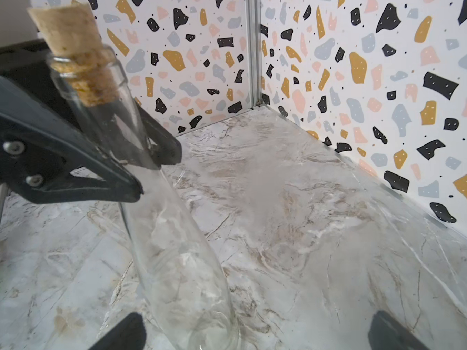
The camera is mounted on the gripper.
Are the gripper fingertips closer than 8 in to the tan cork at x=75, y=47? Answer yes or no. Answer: Yes
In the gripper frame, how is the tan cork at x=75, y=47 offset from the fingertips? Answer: Left: 3.1 in, up: 3.8 in, forward: 1.9 in
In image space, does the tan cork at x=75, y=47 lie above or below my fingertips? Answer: Above
